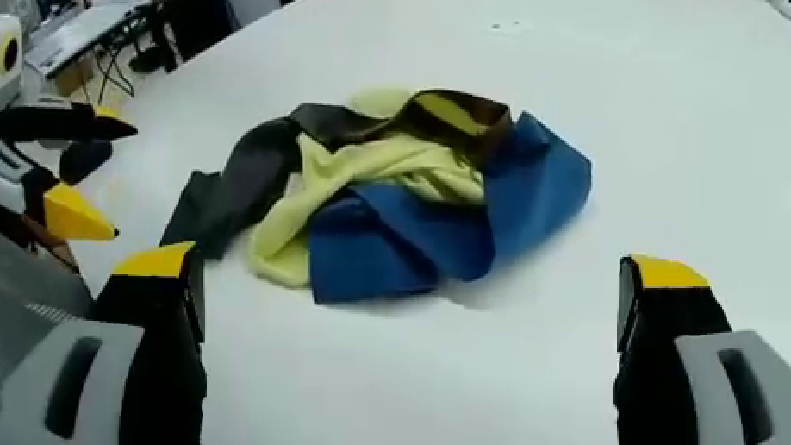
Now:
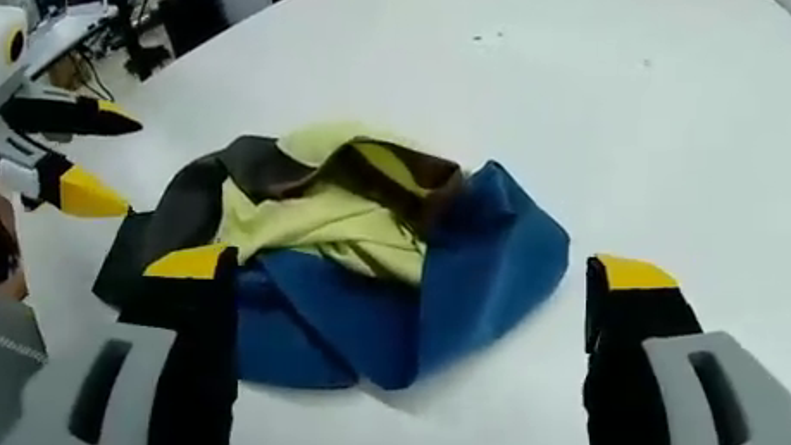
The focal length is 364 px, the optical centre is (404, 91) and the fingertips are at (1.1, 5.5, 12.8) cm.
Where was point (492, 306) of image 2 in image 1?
[540, 213]
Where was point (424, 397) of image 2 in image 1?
[489, 290]
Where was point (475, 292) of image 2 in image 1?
[527, 203]
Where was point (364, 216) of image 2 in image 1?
[434, 150]
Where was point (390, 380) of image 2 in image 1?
[468, 273]
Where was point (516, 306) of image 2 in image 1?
[558, 214]
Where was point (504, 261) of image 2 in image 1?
[545, 177]
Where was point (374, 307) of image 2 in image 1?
[447, 222]
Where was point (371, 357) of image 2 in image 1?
[450, 258]
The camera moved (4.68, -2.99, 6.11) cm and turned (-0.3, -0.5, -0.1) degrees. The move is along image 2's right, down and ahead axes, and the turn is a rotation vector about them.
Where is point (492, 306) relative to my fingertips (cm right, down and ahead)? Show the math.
Same point in image 1: (540, 213)
Lens distortion: too large to triangulate
Depth ≈ 15.1 cm
Right of the camera ≈ 4.2 cm
Down from the camera ≈ 10.4 cm
From the fingertips = (right, down, depth) − fingertips = (4.2, 10.4, 15.1) − (1.1, 5.5, 12.8) = (3.1, 4.9, 2.3) cm
Is that point where the fingertips would close? no
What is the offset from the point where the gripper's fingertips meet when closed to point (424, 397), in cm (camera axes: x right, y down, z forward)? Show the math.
Same point in image 1: (489, 290)
Lens distortion: too large to triangulate
Depth ≈ 13.8 cm
Right of the camera ≈ 1.0 cm
Down from the camera ≈ 15.8 cm
From the fingertips = (right, down, depth) − fingertips = (1.0, 15.8, 13.8) − (1.1, 5.5, 12.8) = (-0.1, 10.3, 1.0) cm
Is that point where the fingertips would close? no
